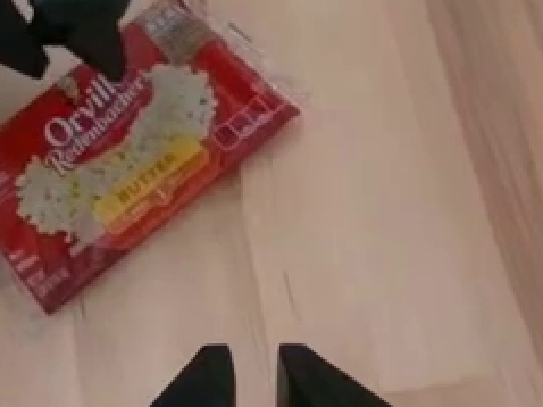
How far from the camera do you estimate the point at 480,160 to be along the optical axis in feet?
1.174

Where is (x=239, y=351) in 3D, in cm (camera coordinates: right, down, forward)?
(-1.5, 6.7, 32.8)

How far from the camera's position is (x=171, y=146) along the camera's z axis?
0.363 m

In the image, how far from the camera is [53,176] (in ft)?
1.201

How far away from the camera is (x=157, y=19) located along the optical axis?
399 millimetres

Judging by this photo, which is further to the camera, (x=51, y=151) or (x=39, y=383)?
(x=51, y=151)

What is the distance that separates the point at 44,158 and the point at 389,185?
173mm

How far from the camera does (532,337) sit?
12.69 inches

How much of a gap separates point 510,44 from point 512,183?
76mm

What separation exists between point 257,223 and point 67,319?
0.335 feet

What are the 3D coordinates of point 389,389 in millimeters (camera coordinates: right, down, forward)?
(50, 80, 317)

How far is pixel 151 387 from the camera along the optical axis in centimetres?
32.4

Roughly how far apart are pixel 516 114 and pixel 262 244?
136 mm

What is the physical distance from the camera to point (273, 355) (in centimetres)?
32.6

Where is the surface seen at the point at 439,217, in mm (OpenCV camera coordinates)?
(76, 7, 347)

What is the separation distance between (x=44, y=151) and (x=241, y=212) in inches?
4.26

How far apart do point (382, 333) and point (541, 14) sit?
183 millimetres

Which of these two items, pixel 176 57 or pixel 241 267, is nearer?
pixel 241 267

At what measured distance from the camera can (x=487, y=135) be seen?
0.363m

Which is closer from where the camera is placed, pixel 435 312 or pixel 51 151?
pixel 435 312

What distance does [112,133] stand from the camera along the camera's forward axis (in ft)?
1.214
